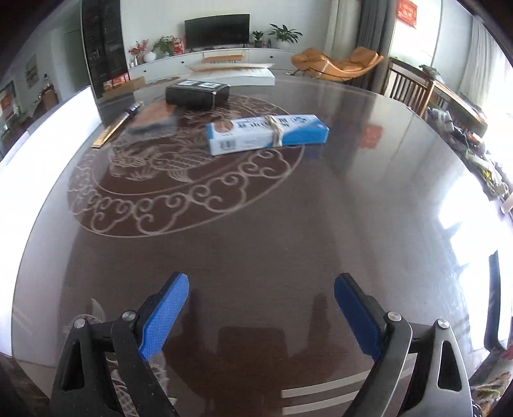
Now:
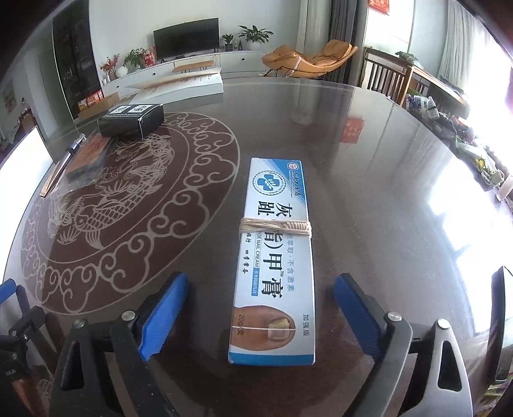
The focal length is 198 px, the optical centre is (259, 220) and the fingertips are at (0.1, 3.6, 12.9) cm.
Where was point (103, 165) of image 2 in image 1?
[174, 125]
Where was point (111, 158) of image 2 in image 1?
[181, 121]
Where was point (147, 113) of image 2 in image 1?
[220, 89]
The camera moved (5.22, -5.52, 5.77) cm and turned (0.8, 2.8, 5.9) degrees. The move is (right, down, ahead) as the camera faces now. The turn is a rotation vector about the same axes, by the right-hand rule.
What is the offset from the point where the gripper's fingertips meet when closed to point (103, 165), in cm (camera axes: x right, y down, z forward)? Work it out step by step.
In image 1: (174, 125)
Lens distortion: too large to triangulate
Depth by eye ≈ 18.7 cm
Right of the camera ≈ -20.0 cm
Down from the camera ≈ -7.0 cm
From the fingertips = (right, down, depth) - fingertips = (-20.0, -7.0, 18.7) - (0.1, 3.6, 12.9) = (-20.1, -10.6, 5.8) cm
Would closing now pinch that exact spot? no
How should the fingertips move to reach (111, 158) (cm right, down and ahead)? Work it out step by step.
In image 1: (181, 121)
Lens distortion: too large to triangulate
Depth by eye ≈ 20.5 cm
Right of the camera ≈ -20.3 cm
Down from the camera ≈ -8.5 cm
From the fingertips = (right, down, depth) - fingertips = (-20.3, -8.5, 20.5) - (0.1, 3.6, 12.9) = (-20.4, -12.1, 7.6) cm
Would closing now pinch that exact spot? no
